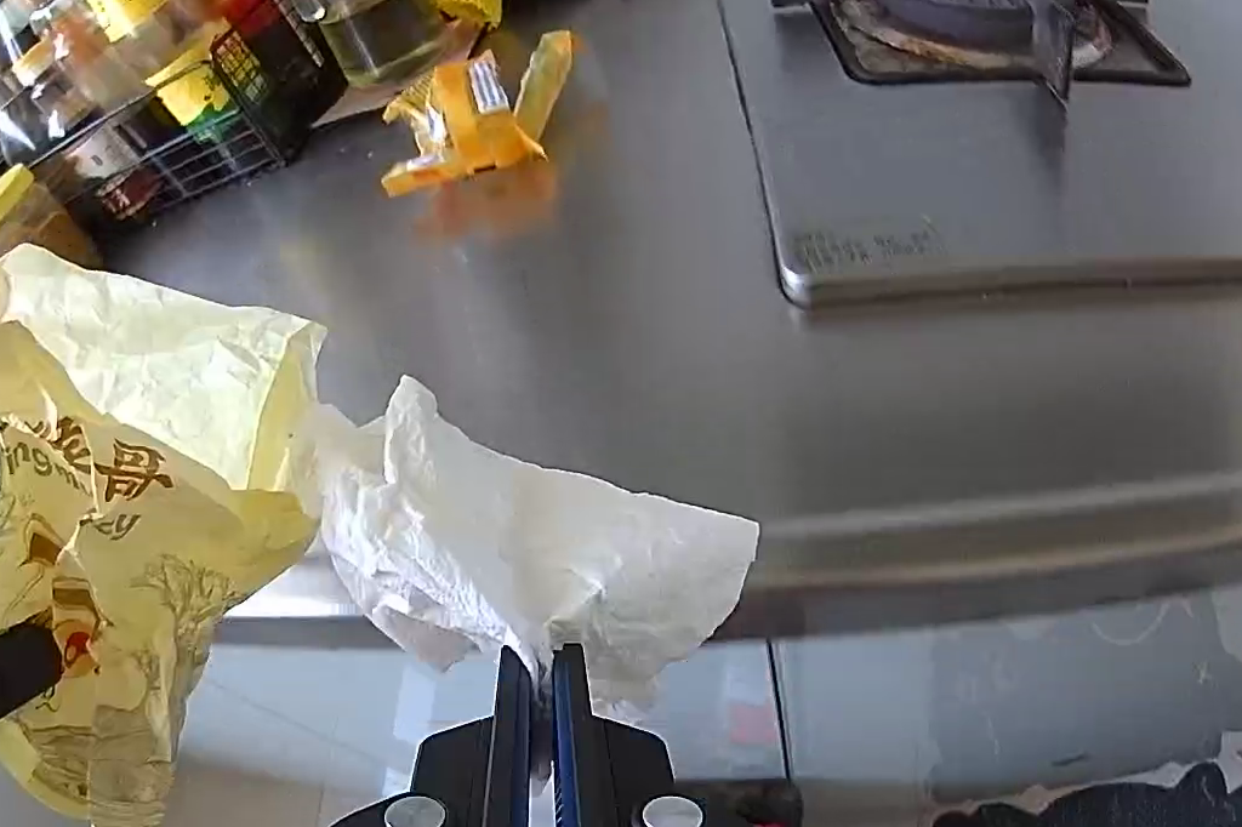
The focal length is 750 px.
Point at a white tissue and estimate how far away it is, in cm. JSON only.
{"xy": [461, 548], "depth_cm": 12.2}
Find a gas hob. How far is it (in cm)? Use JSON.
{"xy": [987, 100], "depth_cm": 24.8}
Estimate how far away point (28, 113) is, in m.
0.413
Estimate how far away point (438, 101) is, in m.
0.322
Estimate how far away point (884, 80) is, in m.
0.272
